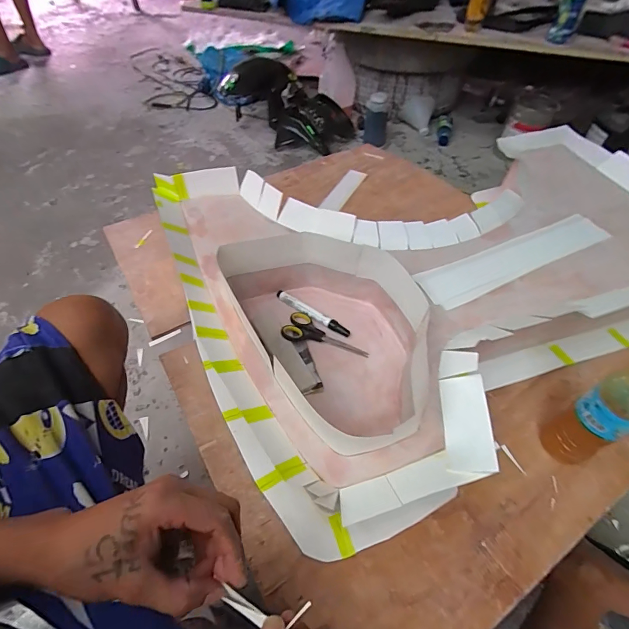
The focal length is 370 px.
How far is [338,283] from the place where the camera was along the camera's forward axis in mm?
635

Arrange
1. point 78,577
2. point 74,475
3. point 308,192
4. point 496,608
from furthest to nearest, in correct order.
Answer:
1. point 308,192
2. point 496,608
3. point 74,475
4. point 78,577

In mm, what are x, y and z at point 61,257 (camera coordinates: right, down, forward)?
(-778, -175, 1136)

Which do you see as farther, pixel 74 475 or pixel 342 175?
pixel 342 175

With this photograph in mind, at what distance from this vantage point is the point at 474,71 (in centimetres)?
166.0

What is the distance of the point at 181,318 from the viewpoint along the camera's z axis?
0.671m

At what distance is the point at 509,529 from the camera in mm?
478

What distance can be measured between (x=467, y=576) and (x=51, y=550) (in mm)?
437

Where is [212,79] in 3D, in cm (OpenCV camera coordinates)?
(-51.4, -117.9, 185.5)

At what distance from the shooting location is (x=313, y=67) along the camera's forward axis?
2.092 meters

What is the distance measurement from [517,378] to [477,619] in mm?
346

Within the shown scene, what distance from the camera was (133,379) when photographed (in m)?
0.872

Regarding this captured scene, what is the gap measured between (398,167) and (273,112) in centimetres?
83.4

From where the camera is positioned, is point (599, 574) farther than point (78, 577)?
Yes

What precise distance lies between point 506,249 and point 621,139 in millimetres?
1163

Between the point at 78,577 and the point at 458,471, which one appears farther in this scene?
the point at 458,471

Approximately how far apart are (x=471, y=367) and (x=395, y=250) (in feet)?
0.802

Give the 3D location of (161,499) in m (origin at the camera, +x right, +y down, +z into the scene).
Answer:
(-0.107, 0.130, 0.259)

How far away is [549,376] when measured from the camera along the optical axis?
61.8cm

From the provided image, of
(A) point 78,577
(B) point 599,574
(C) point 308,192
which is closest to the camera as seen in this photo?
(A) point 78,577

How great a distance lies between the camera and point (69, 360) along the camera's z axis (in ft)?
1.442

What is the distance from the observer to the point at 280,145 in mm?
1562

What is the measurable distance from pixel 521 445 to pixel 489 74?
5.905ft
